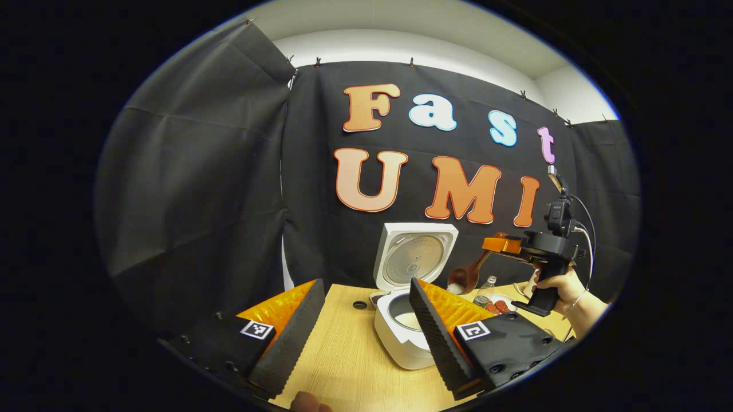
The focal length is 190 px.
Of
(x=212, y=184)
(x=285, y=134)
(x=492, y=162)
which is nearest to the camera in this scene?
(x=212, y=184)

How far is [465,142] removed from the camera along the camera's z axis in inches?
28.50

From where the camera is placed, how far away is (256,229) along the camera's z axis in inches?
27.83

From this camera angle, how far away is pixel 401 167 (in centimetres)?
77.8

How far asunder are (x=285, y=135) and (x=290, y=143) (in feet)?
0.221

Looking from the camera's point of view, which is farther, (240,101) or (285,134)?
(285,134)

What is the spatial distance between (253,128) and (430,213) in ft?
2.904

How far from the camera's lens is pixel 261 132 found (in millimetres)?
659

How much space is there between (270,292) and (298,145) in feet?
2.867

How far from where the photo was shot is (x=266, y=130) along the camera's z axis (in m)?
0.688

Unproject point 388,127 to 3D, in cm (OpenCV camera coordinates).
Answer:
(10.3, -42.3, 76.7)

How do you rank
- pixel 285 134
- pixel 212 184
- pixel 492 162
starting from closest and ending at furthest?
pixel 212 184
pixel 492 162
pixel 285 134

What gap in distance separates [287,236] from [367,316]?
0.617m

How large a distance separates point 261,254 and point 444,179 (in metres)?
0.921

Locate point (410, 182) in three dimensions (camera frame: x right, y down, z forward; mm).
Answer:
(194, -128, 780)

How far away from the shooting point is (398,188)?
0.793 m

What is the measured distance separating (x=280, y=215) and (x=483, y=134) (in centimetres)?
113.7

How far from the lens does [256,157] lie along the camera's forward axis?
0.662 meters

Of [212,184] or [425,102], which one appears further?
[425,102]

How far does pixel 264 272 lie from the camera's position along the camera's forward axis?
2.412 feet

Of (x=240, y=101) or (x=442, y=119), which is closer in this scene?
(x=240, y=101)

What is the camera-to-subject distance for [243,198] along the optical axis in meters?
0.617

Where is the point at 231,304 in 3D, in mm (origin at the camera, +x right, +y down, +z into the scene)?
(-544, 445, 486)
